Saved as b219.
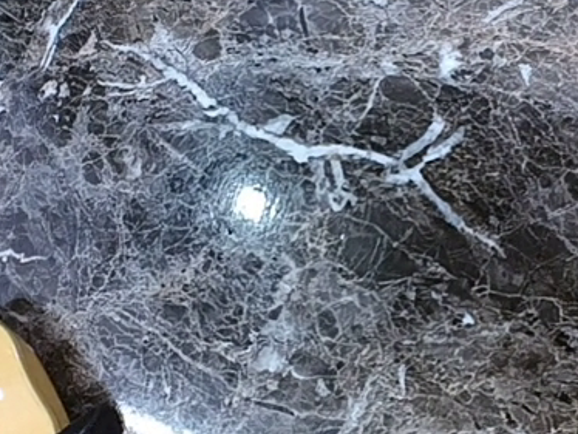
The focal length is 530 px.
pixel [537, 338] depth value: 17 cm
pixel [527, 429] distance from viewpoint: 16 cm
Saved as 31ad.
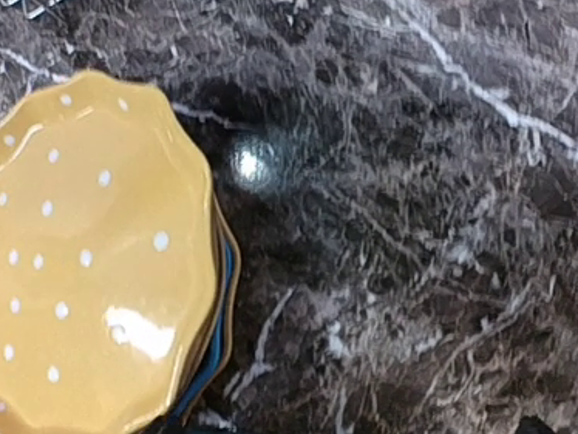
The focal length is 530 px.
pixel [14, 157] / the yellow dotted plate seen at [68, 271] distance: 9 cm
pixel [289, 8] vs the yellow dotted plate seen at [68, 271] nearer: the yellow dotted plate seen at [68, 271]
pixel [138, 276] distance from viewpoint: 23 cm
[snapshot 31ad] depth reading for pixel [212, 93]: 32 cm
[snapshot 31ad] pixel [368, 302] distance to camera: 27 cm
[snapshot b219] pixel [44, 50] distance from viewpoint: 29 cm
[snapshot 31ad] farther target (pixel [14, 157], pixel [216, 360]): pixel [14, 157]
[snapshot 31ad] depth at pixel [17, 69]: 38 cm
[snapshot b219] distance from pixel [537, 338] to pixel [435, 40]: 12 cm
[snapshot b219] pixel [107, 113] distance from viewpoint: 26 cm
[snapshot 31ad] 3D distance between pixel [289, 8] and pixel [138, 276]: 20 cm
